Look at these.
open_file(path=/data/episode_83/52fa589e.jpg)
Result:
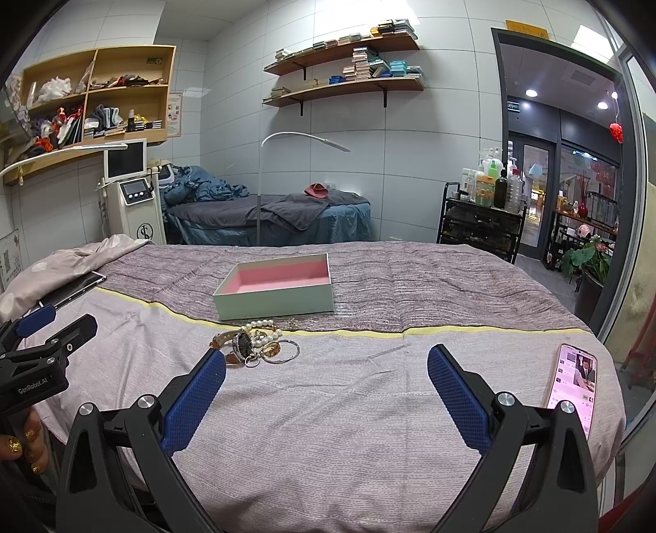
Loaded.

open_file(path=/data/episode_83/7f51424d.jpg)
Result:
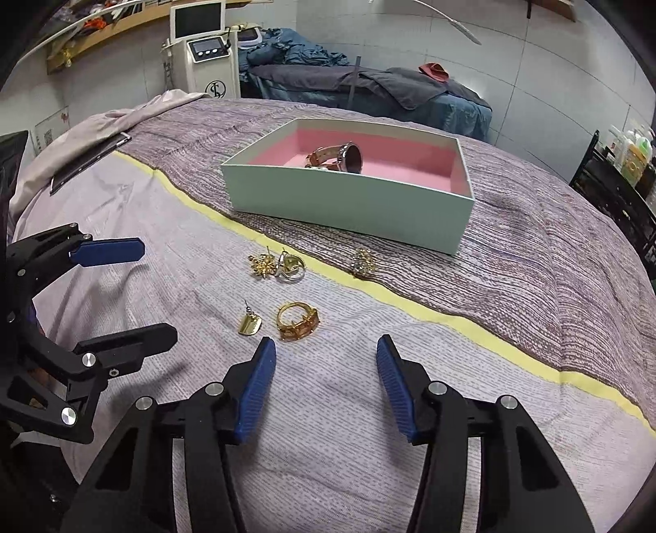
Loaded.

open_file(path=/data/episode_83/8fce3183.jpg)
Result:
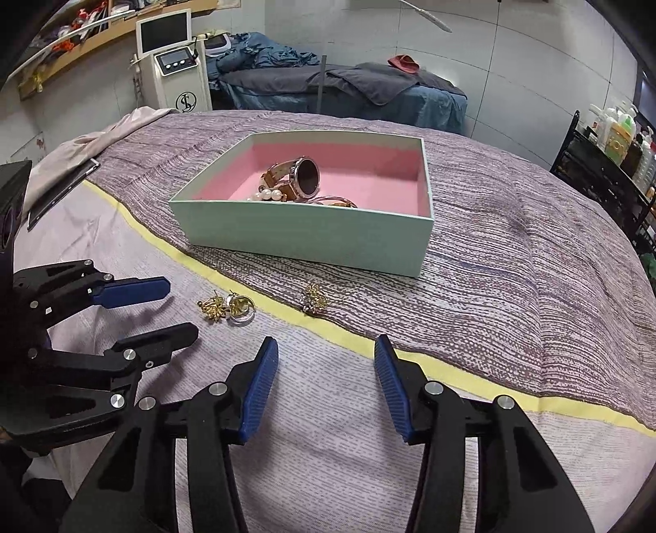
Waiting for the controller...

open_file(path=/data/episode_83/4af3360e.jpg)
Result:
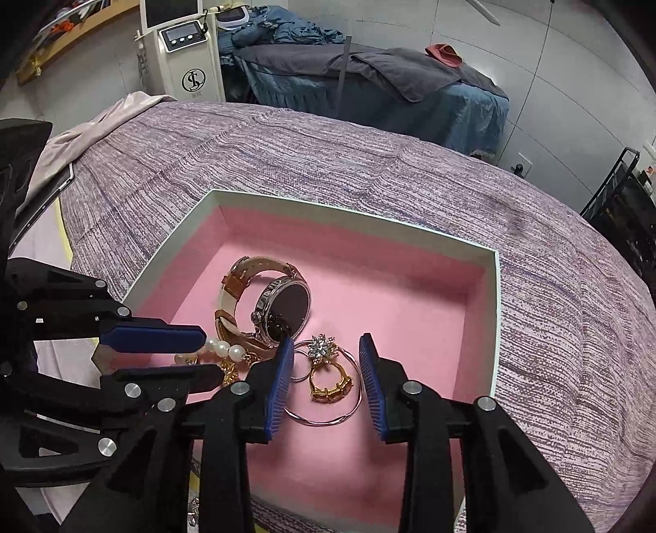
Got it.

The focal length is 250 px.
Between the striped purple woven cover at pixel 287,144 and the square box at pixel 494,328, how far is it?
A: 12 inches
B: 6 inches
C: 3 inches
A: 12 inches
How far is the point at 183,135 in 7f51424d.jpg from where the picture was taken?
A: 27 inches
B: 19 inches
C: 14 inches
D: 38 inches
C: 14 inches
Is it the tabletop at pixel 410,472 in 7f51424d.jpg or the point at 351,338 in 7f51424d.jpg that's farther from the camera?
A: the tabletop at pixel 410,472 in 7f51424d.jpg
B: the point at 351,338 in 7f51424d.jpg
B: the point at 351,338 in 7f51424d.jpg
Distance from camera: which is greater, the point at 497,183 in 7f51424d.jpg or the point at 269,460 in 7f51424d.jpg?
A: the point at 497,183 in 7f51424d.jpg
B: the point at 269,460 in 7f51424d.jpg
A: the point at 497,183 in 7f51424d.jpg
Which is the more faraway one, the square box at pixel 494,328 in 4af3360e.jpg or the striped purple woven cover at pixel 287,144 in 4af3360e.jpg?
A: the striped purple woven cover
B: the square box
A: the striped purple woven cover
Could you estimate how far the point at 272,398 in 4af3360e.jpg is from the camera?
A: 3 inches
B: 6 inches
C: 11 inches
A: 3 inches
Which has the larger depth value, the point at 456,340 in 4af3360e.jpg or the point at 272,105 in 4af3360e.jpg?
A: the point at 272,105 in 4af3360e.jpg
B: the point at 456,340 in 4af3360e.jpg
A: the point at 272,105 in 4af3360e.jpg
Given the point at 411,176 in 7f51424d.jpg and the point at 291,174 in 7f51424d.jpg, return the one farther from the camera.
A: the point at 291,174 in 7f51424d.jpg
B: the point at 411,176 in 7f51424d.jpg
B: the point at 411,176 in 7f51424d.jpg
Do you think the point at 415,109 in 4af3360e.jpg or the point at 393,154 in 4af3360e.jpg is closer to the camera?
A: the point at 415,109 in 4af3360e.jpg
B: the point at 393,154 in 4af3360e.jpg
B: the point at 393,154 in 4af3360e.jpg
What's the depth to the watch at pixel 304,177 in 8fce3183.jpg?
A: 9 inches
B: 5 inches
A: 9 inches
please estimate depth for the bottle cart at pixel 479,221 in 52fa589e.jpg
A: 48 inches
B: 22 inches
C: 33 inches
C: 33 inches
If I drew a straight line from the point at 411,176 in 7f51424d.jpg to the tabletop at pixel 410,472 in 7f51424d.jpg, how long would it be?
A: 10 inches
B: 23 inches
A: 10 inches
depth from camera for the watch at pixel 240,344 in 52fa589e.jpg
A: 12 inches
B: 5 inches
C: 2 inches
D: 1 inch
A: 12 inches
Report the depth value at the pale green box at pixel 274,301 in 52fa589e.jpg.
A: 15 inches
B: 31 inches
A: 15 inches
